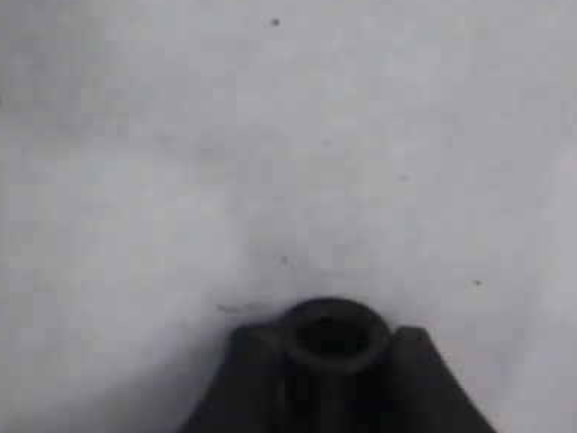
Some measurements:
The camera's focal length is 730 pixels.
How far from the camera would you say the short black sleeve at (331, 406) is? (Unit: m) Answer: 0.109 meters
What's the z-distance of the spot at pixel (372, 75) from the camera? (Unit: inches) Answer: 4.1 inches
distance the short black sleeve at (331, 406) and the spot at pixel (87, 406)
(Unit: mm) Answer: 43 millimeters
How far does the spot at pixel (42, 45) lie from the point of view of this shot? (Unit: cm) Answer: 9.1 centimeters
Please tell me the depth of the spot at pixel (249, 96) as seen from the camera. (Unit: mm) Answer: 102 millimeters
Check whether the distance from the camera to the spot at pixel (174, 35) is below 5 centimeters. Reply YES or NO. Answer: NO
